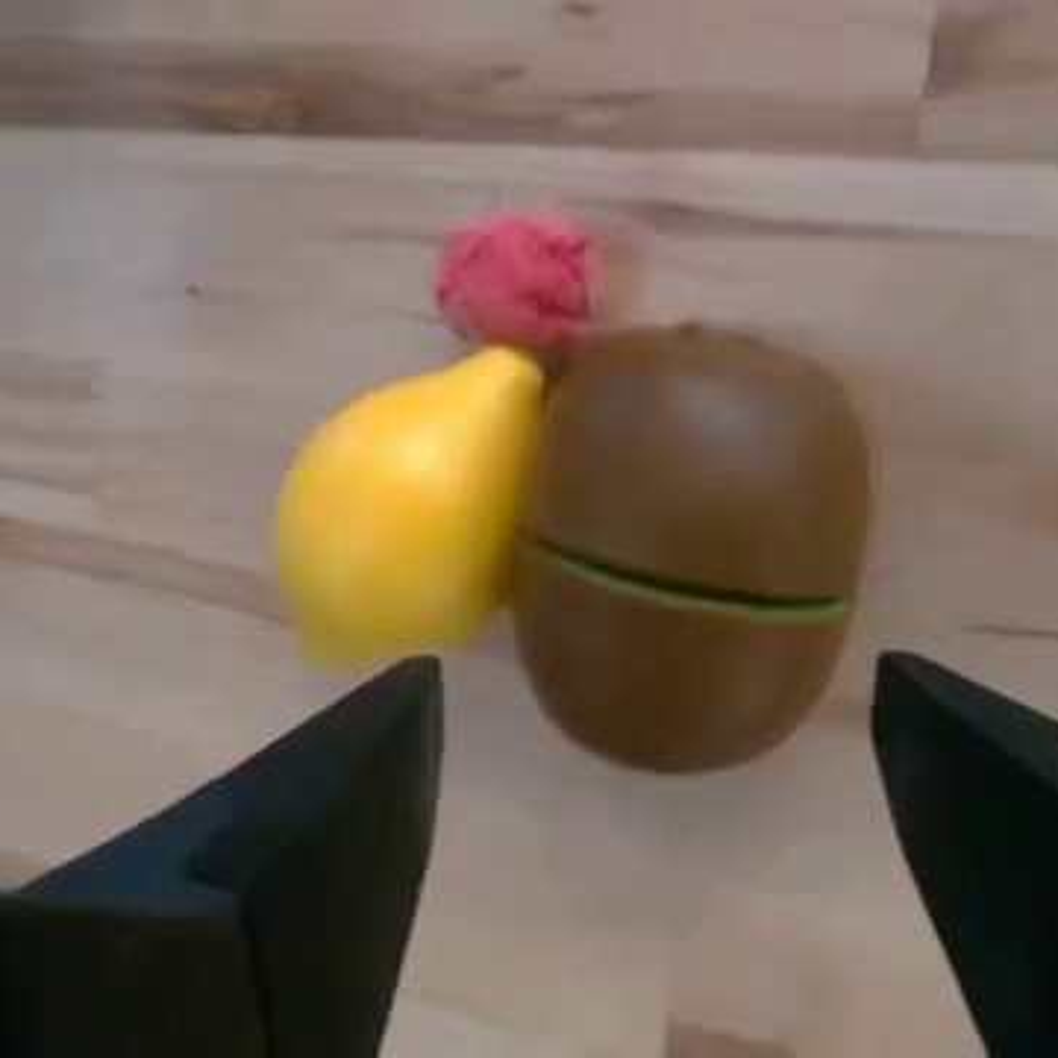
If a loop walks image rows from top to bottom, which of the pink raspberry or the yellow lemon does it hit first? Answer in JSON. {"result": "the pink raspberry"}
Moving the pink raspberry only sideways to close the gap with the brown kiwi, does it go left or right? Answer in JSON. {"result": "right"}
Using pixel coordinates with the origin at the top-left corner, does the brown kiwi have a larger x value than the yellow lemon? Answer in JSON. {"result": "yes"}
